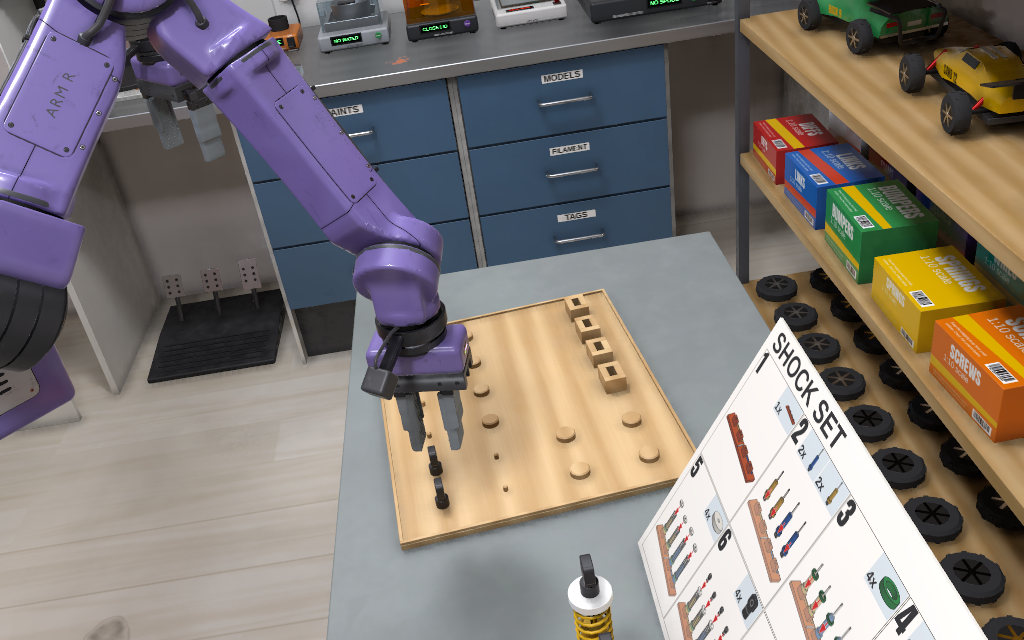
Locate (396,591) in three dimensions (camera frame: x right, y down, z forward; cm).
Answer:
(-12.3, 28.9, 101.5)

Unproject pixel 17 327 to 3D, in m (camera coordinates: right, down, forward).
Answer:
(-0.377, 0.006, 0.725)

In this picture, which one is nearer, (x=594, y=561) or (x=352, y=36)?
(x=594, y=561)

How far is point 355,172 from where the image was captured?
85.7cm

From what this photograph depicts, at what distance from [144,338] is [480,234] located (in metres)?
1.262

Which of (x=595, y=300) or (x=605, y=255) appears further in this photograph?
(x=605, y=255)

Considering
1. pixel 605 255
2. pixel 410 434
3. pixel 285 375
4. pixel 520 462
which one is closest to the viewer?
pixel 410 434

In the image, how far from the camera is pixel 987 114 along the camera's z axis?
157.8cm

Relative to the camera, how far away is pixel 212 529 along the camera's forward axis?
2353 millimetres

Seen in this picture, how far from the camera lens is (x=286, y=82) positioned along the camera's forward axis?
0.831 metres

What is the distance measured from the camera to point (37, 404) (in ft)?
2.913

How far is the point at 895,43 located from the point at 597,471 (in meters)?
1.383

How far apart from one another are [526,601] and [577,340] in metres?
0.466

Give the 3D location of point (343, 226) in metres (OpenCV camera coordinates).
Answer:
(-0.151, -0.084, 0.855)

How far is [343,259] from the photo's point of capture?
2732 mm

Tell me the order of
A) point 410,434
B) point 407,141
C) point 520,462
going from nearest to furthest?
point 410,434, point 520,462, point 407,141

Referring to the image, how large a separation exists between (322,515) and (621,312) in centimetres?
122.1

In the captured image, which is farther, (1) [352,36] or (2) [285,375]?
(2) [285,375]

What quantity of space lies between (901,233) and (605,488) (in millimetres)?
1047

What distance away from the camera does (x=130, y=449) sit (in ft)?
8.783

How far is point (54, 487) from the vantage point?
8.453 feet

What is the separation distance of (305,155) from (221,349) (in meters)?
2.322

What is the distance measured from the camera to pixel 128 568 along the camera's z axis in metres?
2.275
